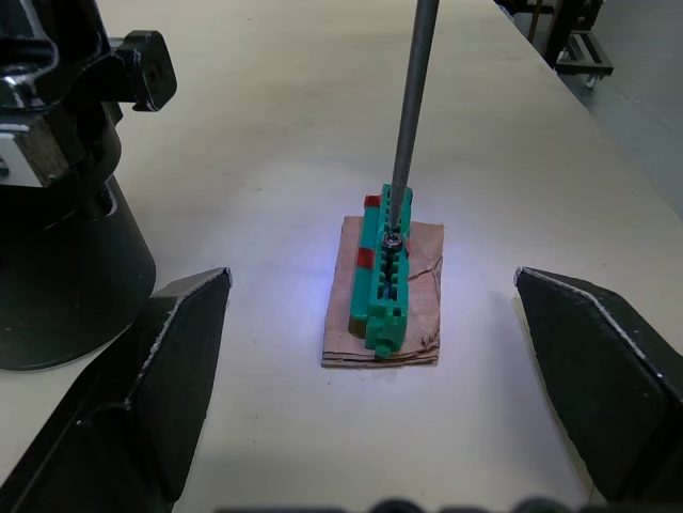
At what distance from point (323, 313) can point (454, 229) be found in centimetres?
4.7

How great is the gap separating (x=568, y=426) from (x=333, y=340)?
0.165 ft

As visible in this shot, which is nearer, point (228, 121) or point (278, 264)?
point (278, 264)

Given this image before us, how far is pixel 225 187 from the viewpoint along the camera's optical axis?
0.453 ft

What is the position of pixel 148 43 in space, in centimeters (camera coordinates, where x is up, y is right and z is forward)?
(3.7, -3.4, 7.3)

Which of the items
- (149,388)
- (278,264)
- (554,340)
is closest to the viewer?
(149,388)

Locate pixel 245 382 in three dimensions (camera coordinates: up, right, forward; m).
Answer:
(-0.028, -0.021, 0.093)

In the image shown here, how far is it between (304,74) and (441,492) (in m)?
0.18

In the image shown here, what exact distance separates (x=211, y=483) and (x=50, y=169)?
60 mm

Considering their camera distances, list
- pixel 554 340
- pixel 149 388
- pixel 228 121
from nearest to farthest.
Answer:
pixel 149 388 < pixel 554 340 < pixel 228 121

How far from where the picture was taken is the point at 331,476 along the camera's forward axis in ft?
0.26

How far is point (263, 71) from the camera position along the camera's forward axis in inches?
7.93

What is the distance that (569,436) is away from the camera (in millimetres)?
81

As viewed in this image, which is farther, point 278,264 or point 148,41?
point 278,264

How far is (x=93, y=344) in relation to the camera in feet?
0.31

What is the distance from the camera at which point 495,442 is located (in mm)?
83

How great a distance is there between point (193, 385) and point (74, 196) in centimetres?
4.0

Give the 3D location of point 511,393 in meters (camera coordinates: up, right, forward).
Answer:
(-0.030, 0.037, 0.090)

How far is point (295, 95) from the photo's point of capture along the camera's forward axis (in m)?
0.18

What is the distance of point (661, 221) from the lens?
0.13 meters

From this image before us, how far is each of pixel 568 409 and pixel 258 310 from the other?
71mm

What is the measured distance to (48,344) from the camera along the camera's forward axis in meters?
0.09

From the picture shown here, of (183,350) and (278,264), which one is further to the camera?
(278,264)
